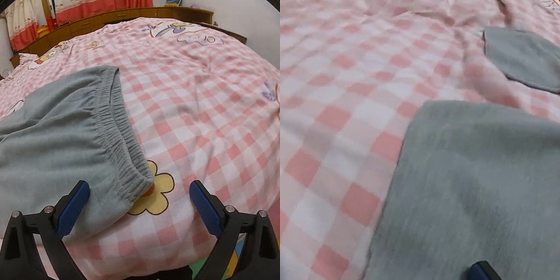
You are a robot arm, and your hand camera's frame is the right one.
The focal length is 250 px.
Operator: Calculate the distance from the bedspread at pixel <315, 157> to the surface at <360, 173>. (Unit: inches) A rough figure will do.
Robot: 1in.
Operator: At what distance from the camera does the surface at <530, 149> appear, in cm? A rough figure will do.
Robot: 14cm.
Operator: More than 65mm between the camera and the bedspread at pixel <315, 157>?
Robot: Yep.
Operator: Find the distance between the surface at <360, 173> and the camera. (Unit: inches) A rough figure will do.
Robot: 5in.
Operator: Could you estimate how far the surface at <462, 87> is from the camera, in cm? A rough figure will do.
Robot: 21cm.
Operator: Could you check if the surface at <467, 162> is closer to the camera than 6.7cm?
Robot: Nope.
